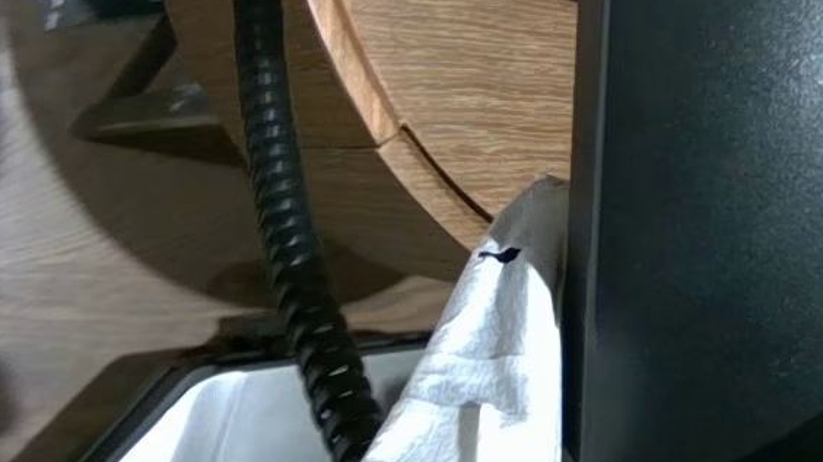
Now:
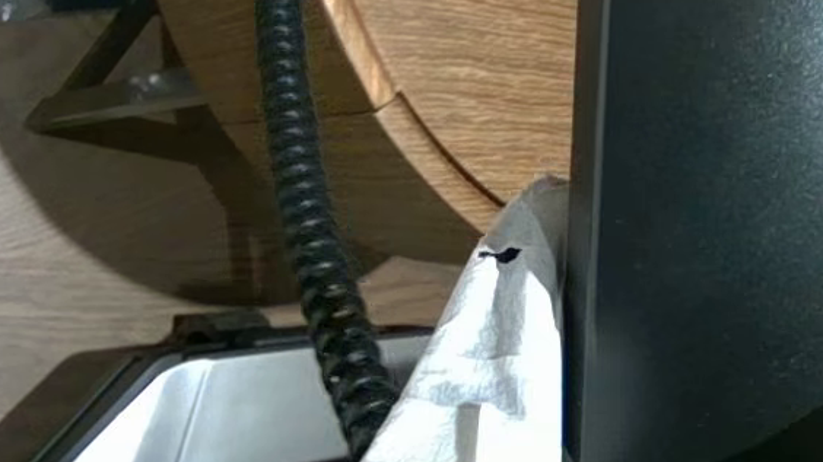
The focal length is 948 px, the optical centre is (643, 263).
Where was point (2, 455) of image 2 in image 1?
[52, 455]
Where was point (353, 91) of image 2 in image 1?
[354, 126]
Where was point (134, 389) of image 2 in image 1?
[171, 398]
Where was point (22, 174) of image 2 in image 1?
[69, 179]
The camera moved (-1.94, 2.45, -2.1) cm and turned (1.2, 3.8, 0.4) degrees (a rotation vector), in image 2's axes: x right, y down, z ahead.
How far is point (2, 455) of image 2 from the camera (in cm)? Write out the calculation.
Same point in image 1: (52, 455)
Lens distortion: too large to triangulate
Depth by eye ≈ 80.3 cm
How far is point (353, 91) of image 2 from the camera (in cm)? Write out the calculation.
Same point in image 1: (354, 126)
Lens distortion: small
Corrected for the turn = (354, 126) rotated by (-1.2, -3.8, -0.4) degrees = (284, 146)
Parallax in x = 284 - 353 = -69 px
Pixels from centre = 284 - 643 = -359 px
Depth = (focal length · move right - pixels from centre · move ahead) / parallax = (948 · (-1.94) - (-359) · (-2.1)) / (-69) = (-1839.12 - 753.9) / (-69) = -2593.02 / (-69) = 37.6 cm
